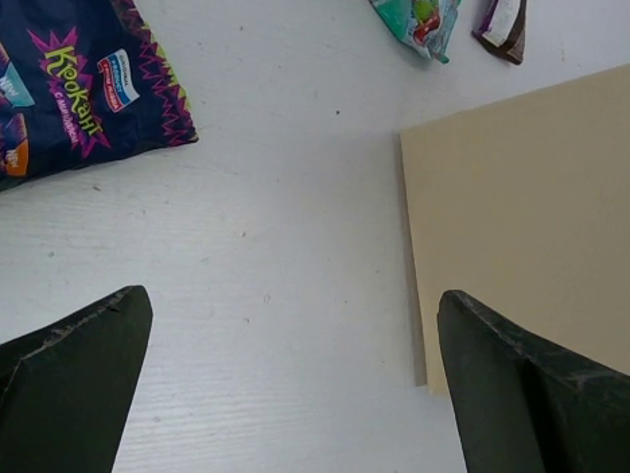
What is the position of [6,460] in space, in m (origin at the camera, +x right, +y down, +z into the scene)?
(-0.049, 0.035, 0.081)

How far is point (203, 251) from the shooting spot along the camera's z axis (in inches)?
12.88

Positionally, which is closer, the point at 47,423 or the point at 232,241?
the point at 47,423

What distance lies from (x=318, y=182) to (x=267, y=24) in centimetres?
11.4

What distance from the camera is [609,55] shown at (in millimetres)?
643

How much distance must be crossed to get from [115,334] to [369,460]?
312mm

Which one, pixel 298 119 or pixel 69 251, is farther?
pixel 298 119

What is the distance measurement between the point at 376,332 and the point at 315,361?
58 millimetres

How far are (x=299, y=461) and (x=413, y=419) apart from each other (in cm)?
10.8

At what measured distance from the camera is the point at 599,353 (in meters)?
0.30

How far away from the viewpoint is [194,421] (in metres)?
0.32

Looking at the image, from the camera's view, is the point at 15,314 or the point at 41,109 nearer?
the point at 41,109

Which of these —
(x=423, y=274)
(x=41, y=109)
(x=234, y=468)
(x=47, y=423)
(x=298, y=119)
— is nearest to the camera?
(x=47, y=423)

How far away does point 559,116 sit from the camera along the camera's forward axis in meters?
0.32

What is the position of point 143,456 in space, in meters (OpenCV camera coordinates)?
(-0.098, 0.125, 0.297)

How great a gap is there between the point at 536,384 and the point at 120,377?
9.5 cm

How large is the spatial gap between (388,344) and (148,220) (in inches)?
8.07

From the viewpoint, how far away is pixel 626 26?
677 mm

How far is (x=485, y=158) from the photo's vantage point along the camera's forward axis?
0.36m

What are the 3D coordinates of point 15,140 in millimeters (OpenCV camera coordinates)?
(-136, -43, 238)

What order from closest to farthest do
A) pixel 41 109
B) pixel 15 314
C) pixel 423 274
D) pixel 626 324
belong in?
pixel 41 109, pixel 15 314, pixel 626 324, pixel 423 274

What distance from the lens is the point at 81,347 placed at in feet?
0.35

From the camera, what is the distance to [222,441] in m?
0.33
